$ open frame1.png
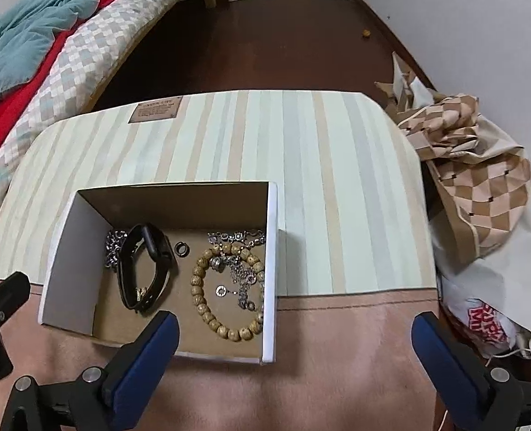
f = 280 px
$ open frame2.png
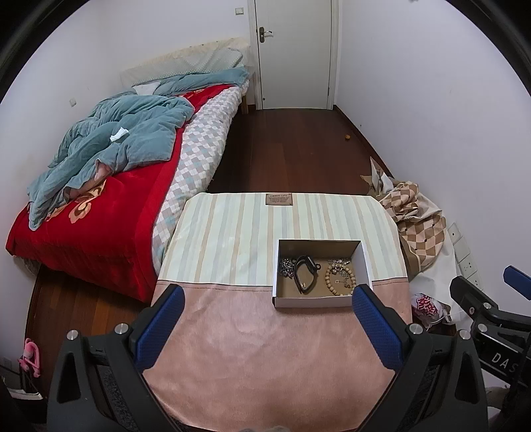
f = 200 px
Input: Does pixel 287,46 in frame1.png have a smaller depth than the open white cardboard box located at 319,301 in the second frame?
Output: No
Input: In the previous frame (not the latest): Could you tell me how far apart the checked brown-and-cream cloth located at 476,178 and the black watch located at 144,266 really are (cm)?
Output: 70.3 centimetres
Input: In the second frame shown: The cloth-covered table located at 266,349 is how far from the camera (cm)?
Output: 33.5 centimetres
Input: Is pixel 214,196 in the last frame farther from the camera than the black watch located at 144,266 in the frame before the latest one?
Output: Yes
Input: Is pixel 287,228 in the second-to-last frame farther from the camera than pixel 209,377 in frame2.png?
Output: No
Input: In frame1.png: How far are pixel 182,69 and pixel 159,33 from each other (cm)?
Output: 64.6 centimetres
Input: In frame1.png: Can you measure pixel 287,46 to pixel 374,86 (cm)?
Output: 51.9 centimetres
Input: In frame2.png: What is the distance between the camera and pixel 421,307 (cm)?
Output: 59.9 centimetres
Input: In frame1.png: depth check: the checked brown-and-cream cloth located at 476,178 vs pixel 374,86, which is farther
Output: Pixel 374,86
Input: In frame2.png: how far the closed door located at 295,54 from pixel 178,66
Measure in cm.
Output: 126.7 centimetres
